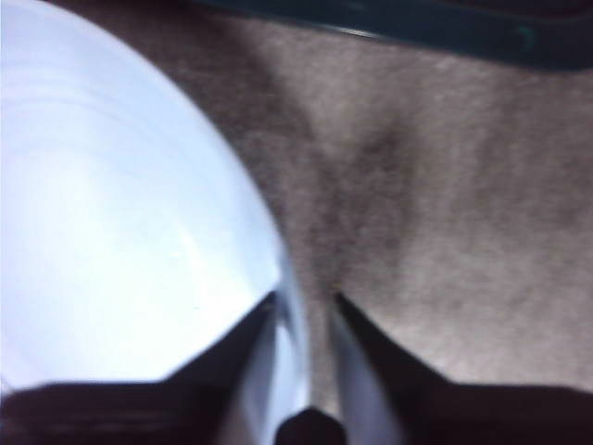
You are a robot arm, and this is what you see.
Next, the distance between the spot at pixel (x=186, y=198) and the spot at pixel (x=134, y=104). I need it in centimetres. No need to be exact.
3 cm.

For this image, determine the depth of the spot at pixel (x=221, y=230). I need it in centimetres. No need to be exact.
13 cm.

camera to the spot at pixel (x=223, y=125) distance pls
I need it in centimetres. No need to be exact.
12 cm.

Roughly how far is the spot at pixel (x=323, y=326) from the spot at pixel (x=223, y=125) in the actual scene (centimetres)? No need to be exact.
7 cm.

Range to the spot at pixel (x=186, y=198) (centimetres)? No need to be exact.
13 cm.

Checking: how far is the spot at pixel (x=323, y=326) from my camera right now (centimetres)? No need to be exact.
13 cm.

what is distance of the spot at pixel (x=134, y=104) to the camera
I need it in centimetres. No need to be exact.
13 cm.

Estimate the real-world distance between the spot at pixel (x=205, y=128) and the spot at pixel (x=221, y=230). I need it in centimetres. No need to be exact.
3 cm.

